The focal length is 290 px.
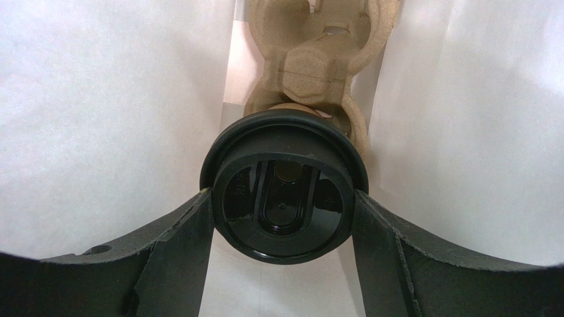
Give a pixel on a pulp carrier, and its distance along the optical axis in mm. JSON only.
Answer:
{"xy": [317, 66], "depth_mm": 188}

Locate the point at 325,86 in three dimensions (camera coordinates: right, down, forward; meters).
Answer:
(0.027, -0.050, 0.191)

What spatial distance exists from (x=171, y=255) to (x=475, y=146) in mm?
226

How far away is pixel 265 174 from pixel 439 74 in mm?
167

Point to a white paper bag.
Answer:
(99, 119)

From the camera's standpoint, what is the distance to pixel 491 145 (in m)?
0.21

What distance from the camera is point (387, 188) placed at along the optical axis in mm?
259

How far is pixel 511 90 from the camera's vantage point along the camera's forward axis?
0.20 m

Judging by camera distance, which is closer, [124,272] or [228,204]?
[124,272]

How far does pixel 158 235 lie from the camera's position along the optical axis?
8.5 cm

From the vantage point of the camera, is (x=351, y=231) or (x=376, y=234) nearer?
(x=376, y=234)

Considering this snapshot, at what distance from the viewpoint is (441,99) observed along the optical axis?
8.66 inches

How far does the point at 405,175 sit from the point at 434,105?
63 mm

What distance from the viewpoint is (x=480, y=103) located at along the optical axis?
0.21 metres

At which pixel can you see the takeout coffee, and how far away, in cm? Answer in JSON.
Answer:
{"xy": [284, 155], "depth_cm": 12.1}

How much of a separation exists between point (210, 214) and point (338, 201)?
6.0 cm

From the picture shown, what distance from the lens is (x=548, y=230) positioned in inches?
8.20

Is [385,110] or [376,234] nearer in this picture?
[376,234]

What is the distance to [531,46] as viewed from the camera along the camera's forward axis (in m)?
0.19

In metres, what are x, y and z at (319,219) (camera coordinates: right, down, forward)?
(0.016, 0.028, 0.139)
